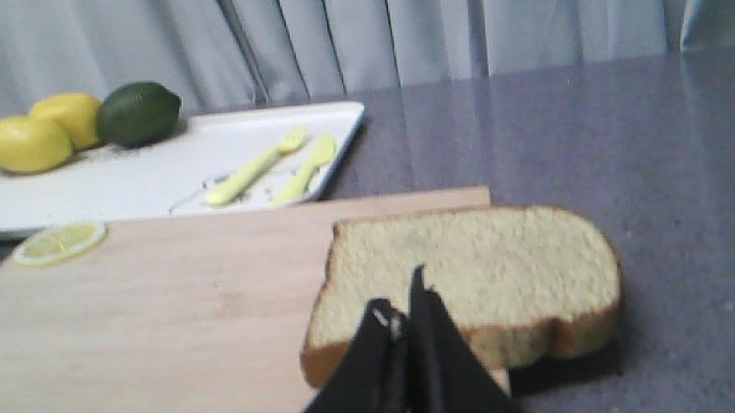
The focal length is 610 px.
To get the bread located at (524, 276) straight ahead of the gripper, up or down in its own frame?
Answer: down
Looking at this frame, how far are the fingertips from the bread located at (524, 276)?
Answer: 17.1 cm
